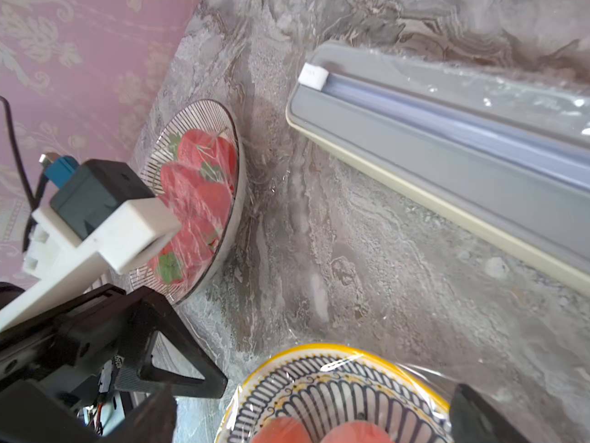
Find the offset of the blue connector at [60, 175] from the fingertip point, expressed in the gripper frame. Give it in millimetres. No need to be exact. Left: 124 millimeters; up: 42 millimeters; forward: 82 millimeters.
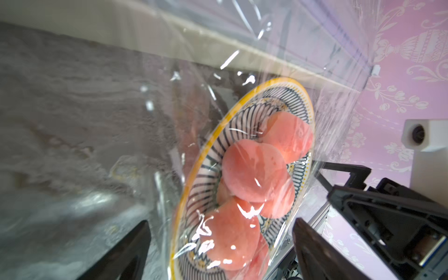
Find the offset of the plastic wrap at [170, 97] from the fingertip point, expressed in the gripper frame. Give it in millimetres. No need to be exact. Left: 35 millimeters; up: 63 millimeters; forward: 43 millimeters.
